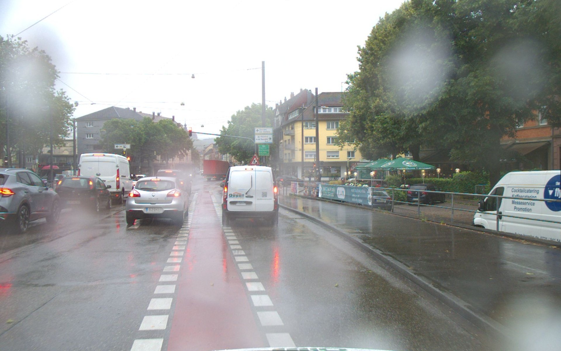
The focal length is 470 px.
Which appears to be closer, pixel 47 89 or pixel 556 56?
pixel 556 56

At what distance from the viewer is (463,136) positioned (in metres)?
20.7

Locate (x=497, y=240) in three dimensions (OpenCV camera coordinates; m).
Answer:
(4.50, 1.38, 10.03)

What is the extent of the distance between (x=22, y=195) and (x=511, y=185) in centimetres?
1345

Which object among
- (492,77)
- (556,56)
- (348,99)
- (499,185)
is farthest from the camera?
(348,99)

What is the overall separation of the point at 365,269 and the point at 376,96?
44.1m

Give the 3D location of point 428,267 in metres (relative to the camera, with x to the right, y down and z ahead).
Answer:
(2.23, 1.41, 7.34)

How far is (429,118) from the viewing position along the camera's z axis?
68.7 ft

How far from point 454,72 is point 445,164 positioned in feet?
110

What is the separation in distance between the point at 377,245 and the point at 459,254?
5.56 ft

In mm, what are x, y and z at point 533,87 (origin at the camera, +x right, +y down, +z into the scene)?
(11517, -3749, 21881)

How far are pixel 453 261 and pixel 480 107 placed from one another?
15.2 metres

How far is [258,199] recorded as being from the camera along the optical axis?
45.3 feet

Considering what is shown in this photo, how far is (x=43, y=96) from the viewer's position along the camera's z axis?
73.7 meters

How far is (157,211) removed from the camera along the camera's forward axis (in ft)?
46.6

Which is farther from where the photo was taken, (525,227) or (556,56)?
(556,56)

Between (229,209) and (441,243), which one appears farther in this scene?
(229,209)

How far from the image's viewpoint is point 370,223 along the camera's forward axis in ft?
63.4

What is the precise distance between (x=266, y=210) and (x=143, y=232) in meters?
3.79

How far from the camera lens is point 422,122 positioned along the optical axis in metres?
22.1

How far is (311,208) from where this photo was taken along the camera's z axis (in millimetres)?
45591

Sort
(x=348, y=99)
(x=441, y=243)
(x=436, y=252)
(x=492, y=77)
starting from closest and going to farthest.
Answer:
(x=436, y=252) → (x=441, y=243) → (x=492, y=77) → (x=348, y=99)

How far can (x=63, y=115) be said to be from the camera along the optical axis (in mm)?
73538
